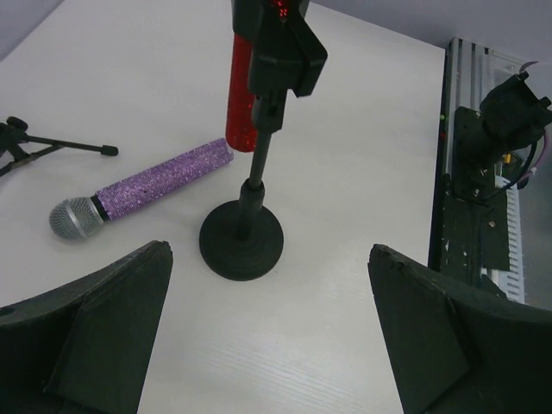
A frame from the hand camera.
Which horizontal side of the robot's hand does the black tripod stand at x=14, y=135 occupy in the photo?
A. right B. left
B
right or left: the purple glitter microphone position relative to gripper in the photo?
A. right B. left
B
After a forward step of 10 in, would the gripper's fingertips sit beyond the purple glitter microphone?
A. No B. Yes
B
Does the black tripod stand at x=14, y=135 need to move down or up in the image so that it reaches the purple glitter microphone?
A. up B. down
B
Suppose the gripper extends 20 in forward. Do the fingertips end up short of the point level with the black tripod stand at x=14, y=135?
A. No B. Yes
A
